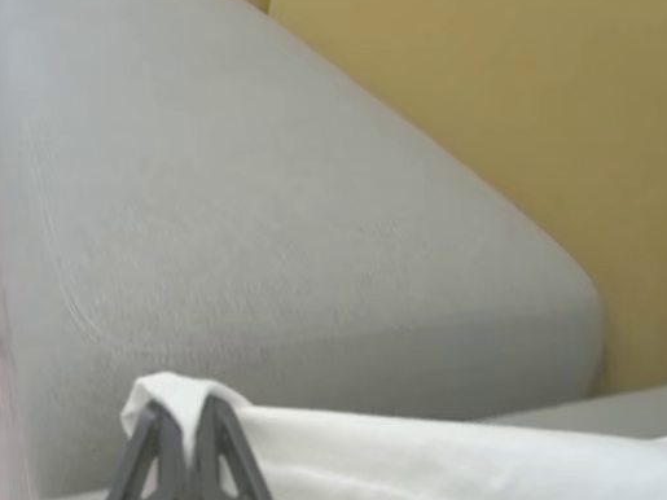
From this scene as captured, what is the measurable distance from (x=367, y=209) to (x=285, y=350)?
212 millimetres

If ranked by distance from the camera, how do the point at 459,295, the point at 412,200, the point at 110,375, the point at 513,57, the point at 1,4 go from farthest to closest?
1. the point at 1,4
2. the point at 513,57
3. the point at 412,200
4. the point at 459,295
5. the point at 110,375

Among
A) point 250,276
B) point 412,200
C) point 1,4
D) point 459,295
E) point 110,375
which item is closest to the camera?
point 110,375

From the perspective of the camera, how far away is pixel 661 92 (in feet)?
2.389

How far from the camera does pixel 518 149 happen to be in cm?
87.1

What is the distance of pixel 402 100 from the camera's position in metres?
1.068

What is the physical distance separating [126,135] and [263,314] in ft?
1.026

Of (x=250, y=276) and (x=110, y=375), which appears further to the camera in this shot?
(x=250, y=276)

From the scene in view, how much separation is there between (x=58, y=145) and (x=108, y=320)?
0.963 ft

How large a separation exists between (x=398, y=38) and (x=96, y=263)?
28.39 inches

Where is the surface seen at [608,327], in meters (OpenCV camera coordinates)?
(0.292, 0.088, 0.761)

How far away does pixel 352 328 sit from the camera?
544 mm

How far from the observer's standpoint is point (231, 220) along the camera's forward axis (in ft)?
1.944

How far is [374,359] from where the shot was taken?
54.9 centimetres

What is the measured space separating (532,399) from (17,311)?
52.0 centimetres

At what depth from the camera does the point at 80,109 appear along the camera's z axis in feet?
2.460

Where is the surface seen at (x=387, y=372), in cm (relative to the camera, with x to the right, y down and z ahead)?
(4.6, 10.5, 55.7)

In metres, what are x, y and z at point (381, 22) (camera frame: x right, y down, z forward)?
(0.067, -0.359, 1.127)

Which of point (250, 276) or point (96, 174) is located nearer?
point (250, 276)

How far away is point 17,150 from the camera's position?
70.7 cm

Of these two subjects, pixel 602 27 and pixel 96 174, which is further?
pixel 602 27

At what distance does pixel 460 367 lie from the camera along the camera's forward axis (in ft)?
1.961

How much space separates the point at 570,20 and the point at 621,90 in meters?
0.114
